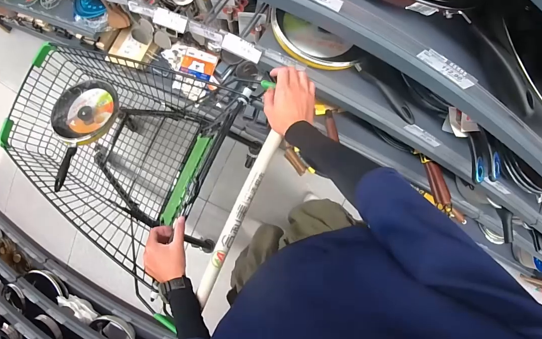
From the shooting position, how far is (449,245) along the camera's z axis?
25.2 centimetres

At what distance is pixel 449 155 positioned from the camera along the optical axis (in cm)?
71.6

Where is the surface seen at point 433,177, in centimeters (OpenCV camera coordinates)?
(49.3, 1.8, 85.7)

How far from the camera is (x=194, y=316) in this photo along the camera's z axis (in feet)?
1.686

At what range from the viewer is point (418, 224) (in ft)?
0.928

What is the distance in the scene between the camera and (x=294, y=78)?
0.559m

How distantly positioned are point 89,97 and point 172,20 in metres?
0.574

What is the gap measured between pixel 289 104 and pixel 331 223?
0.941ft

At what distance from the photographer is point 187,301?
52.5 centimetres

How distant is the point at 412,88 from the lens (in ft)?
2.270

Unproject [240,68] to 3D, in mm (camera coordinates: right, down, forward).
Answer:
(-130, -405, 1209)

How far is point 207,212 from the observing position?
5.068 feet

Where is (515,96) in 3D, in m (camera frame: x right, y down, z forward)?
(0.345, -0.114, 0.338)

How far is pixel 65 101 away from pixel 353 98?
3.546ft

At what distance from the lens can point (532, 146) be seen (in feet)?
1.430

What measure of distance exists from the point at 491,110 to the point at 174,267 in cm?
64.6
